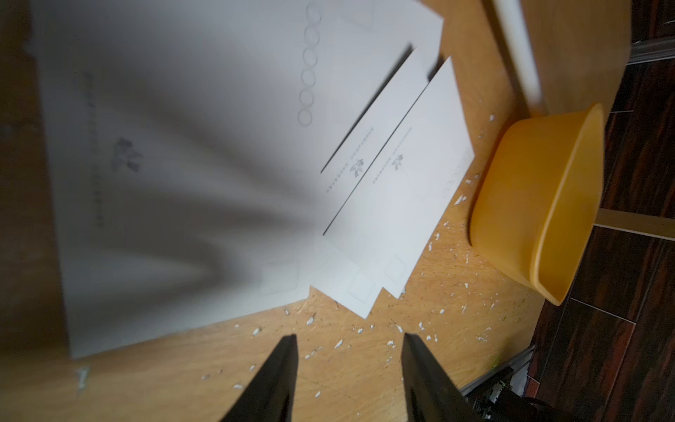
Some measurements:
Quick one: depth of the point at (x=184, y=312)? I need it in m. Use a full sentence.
Relative to the camera, the point at (x=184, y=312) sits at a depth of 0.100 m.

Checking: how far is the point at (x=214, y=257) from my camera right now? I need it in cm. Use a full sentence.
Seen from the camera, the point at (x=214, y=257) lies at a depth of 10.2 cm.

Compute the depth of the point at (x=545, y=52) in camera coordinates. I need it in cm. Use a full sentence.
The distance from the camera to the point at (x=545, y=52) is 25.7 cm.

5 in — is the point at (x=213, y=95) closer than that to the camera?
yep

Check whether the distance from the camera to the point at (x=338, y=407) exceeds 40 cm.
nope

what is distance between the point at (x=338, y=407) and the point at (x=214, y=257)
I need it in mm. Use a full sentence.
distance from the point at (x=338, y=407) to the point at (x=214, y=257) is roughly 153 mm

